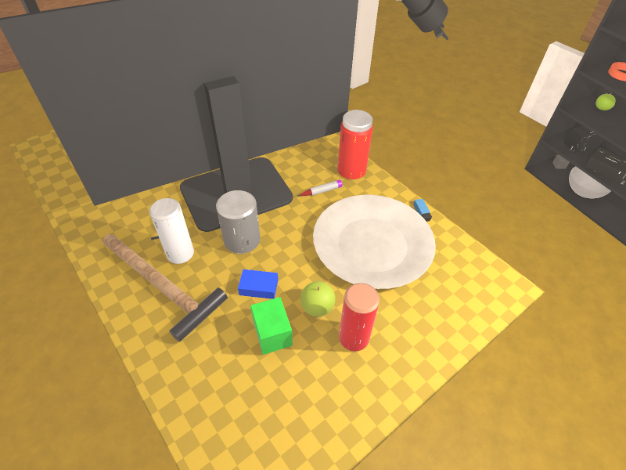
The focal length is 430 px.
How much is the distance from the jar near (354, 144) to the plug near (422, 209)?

20 centimeters

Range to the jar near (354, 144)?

92 centimeters

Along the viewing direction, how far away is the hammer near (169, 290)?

77 centimeters

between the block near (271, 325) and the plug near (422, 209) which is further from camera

the plug

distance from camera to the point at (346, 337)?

69 centimeters

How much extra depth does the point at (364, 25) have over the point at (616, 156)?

45 centimeters

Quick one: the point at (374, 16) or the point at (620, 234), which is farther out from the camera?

the point at (374, 16)

